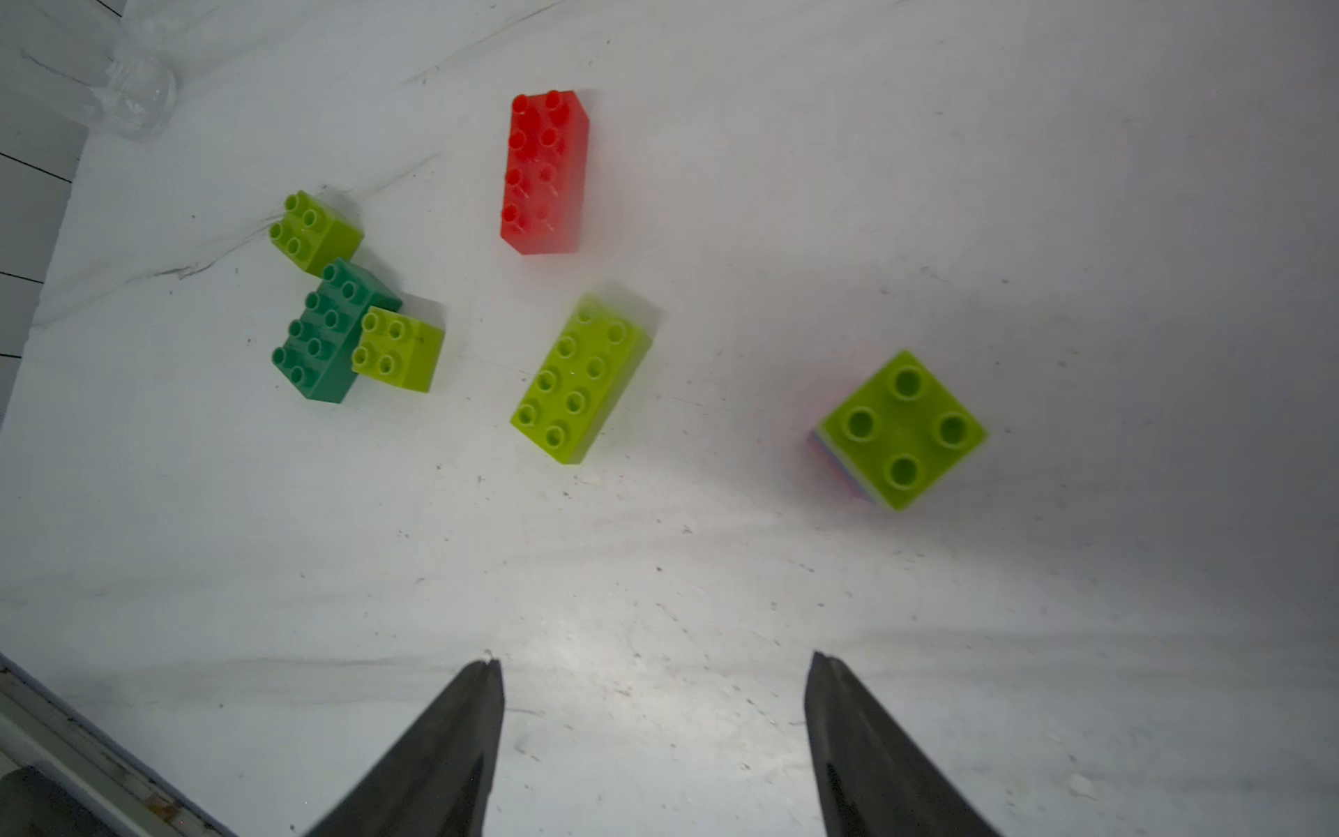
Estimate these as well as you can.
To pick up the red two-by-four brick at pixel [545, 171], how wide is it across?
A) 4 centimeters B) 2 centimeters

A

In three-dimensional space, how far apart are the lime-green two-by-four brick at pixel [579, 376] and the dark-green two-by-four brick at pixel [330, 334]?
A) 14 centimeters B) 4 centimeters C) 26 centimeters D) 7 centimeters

A

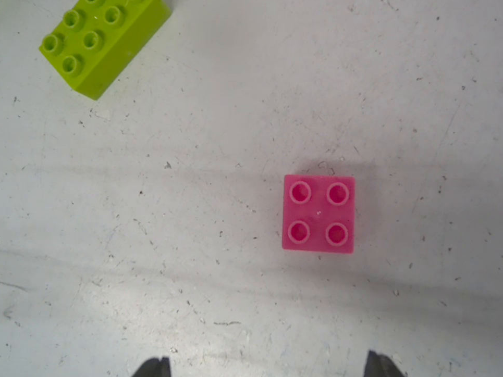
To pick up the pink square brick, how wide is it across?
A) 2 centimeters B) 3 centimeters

B

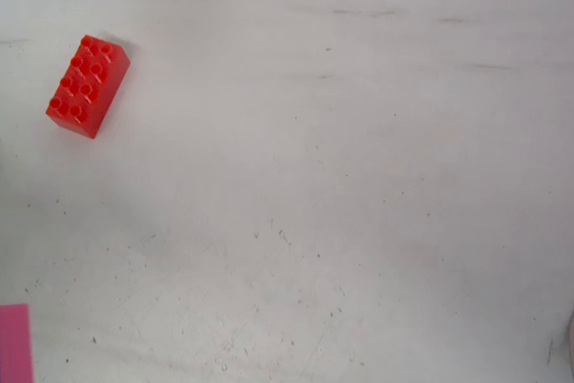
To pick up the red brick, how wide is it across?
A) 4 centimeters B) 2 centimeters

A

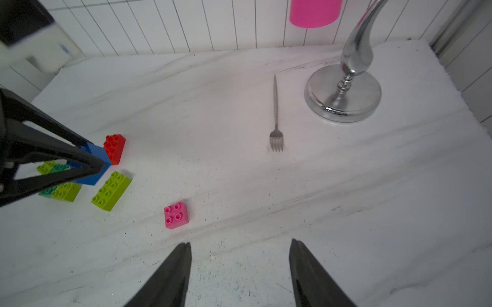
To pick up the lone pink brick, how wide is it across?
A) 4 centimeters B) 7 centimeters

A

